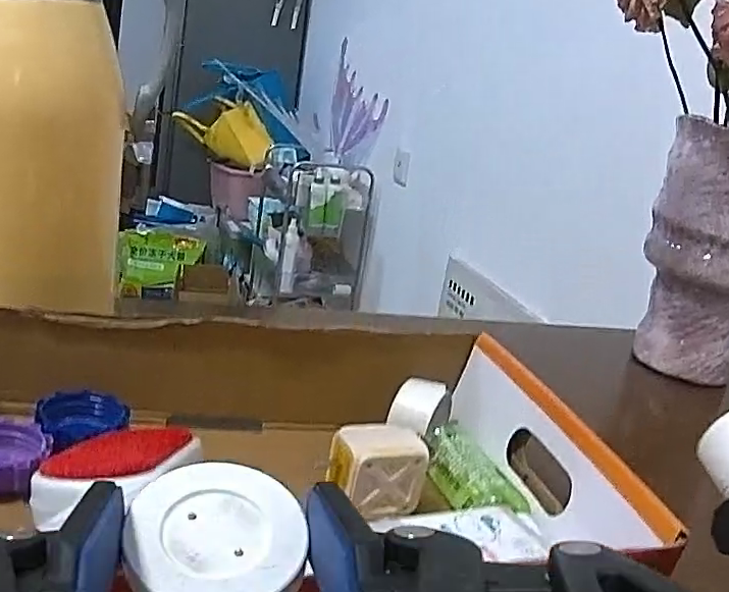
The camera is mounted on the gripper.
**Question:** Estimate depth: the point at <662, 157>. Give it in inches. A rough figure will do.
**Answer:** 42 in.

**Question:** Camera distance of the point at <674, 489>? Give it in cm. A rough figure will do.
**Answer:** 48 cm.

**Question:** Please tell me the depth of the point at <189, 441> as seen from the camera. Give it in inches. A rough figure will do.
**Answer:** 14 in.

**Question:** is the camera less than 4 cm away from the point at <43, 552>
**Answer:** No.

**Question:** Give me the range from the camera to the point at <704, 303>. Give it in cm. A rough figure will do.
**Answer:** 67 cm.

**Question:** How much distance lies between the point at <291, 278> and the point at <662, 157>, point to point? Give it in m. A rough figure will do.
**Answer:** 1.35 m.

